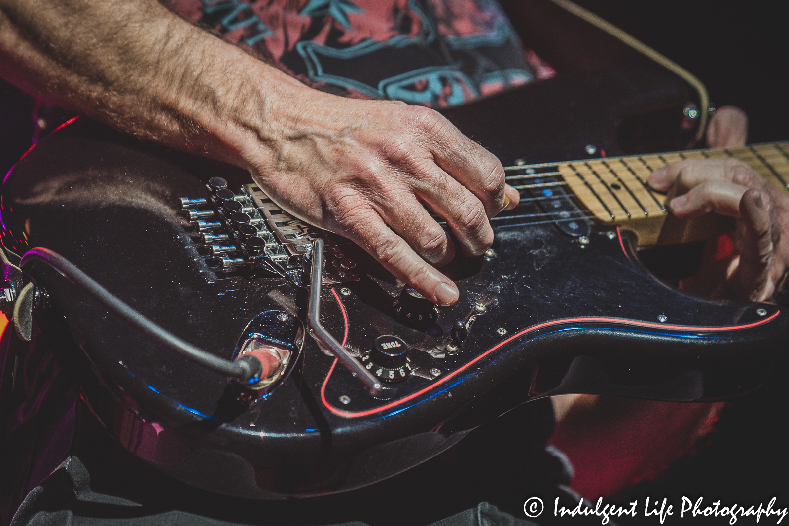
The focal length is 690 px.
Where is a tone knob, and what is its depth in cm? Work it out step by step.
Location: (388, 359)
Edge pixels: (373, 346), (408, 374)
Apparent size = √((408 − 373)² + (374 − 346)²) = 45 px
Real size ≈ 2.3 cm
Depth = focal length × real size ÷ apparent size = 690 × 2.3 ÷ 45 = 35.3 cm
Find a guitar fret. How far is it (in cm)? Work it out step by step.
Location: (643, 182)
Edge pixels: (623, 157), (665, 212)
Apparent size = √((665 − 623)² + (212 − 157)²) = 69 px
Real size ≈ 5.0 cm
Depth = focal length × real size ÷ apparent size = 690 × 5.0 ÷ 69 = 50.0 cm
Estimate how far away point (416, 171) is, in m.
0.387
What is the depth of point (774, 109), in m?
0.719
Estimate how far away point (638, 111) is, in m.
0.600
